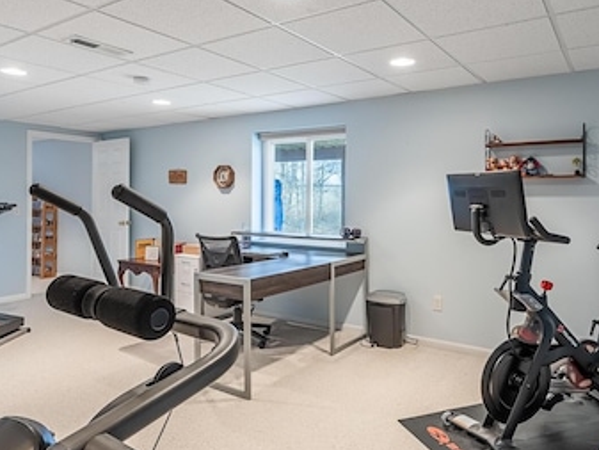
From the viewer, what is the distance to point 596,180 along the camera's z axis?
3.34 meters

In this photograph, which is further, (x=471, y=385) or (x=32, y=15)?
(x=471, y=385)

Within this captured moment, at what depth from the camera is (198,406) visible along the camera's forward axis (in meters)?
3.19

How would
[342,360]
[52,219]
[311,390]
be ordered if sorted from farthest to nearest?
[52,219], [342,360], [311,390]

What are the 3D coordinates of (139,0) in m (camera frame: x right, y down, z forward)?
(-0.76, -1.08, 2.21)

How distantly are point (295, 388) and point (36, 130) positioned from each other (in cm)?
509

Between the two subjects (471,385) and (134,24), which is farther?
(471,385)

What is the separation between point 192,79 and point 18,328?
124 inches

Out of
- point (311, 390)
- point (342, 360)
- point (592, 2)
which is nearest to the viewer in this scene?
point (592, 2)

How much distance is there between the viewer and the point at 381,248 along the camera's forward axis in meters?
4.48

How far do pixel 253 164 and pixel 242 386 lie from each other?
2689 mm

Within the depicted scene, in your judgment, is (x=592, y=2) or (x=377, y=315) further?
(x=377, y=315)

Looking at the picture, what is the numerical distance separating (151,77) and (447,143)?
252 cm

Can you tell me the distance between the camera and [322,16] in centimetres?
235

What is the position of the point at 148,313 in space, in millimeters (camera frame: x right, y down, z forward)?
(-309, 179, 1015)

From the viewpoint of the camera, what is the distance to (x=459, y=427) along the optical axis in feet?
8.99

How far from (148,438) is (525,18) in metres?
3.05

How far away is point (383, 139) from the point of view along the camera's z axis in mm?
4394

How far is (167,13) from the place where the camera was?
2351 millimetres

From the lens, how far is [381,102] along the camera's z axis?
4.37 m

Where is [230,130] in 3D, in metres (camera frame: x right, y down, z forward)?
(-0.81, -1.15, 5.58)

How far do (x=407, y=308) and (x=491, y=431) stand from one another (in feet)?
5.70

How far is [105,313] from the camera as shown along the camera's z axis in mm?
1073
